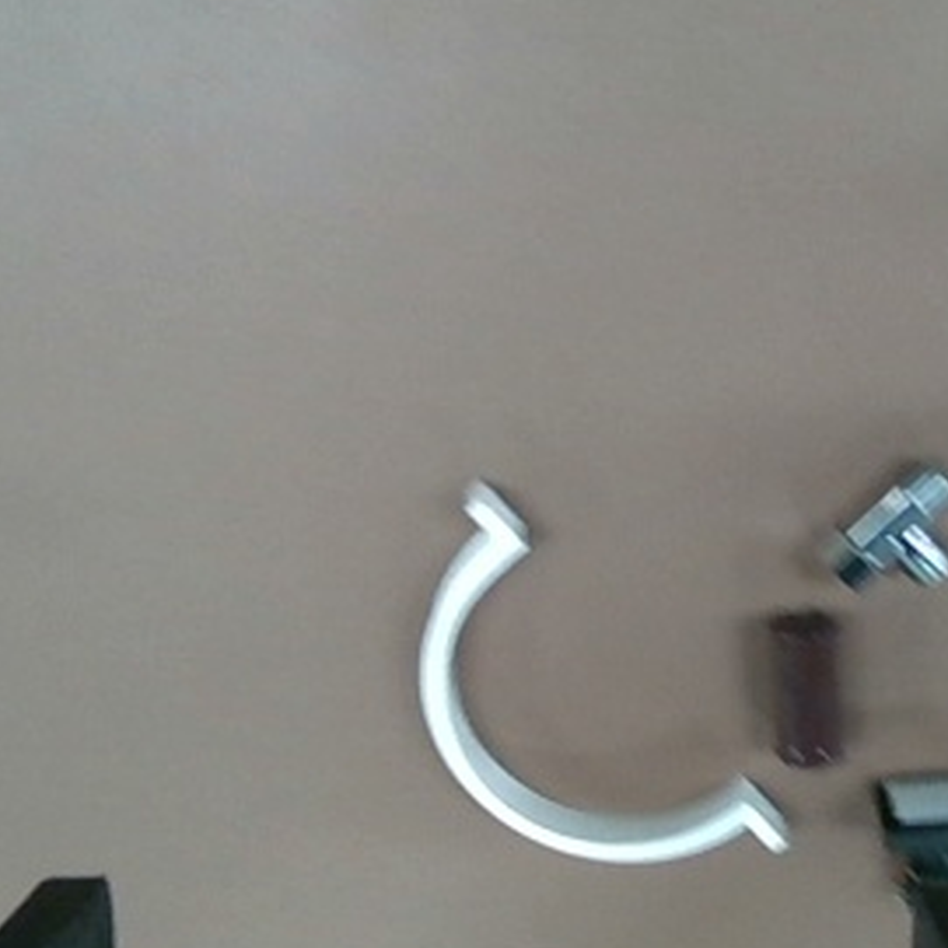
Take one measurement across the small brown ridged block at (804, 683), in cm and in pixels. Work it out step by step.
Real size ~ 6.5 cm
Edges: (804, 610), (804, 764)
Size in pixels = 764 - 610 = 154 px
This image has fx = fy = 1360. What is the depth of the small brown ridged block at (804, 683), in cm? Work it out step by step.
Distance = focal length * real size / size in pixels = 1360 * 6.5 / 154 = 57.4 cm
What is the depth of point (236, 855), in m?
0.616
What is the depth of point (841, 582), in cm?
57.2
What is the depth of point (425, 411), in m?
0.559
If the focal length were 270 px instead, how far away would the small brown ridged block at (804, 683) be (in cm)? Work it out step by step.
Distance = focal length * real size / size in pixels = 270 * 6.5 / 154 = 11.4 cm
